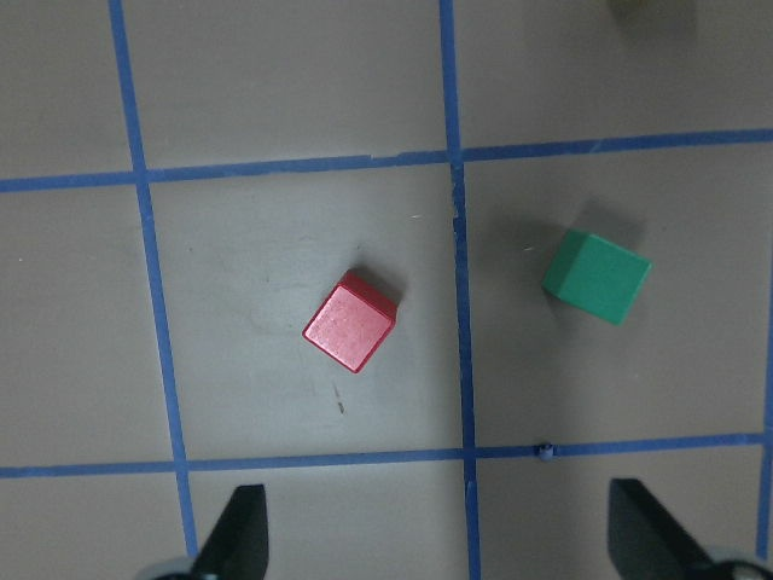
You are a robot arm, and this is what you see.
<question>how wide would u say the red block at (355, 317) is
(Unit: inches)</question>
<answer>Probably around 1.9in.</answer>
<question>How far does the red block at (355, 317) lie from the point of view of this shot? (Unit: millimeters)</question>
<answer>Approximately 387mm.</answer>
